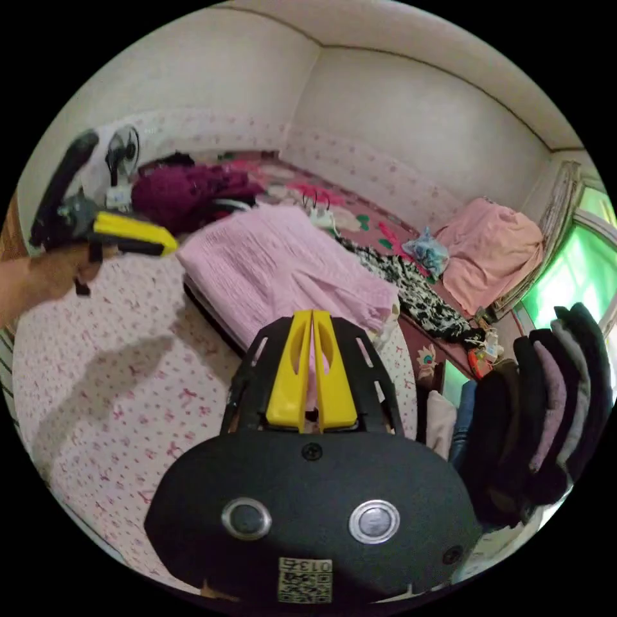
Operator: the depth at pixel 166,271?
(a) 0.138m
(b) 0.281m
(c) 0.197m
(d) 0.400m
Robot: (d) 0.400m
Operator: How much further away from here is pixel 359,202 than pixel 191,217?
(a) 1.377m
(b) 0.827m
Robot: (a) 1.377m
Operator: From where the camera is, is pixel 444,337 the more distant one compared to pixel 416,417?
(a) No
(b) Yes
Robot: (b) Yes
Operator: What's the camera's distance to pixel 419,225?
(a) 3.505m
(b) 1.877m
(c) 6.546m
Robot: (b) 1.877m
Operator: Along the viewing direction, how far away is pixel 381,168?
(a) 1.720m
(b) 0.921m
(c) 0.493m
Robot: (a) 1.720m
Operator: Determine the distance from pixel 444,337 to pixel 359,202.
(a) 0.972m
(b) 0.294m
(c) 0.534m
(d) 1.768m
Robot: (d) 1.768m
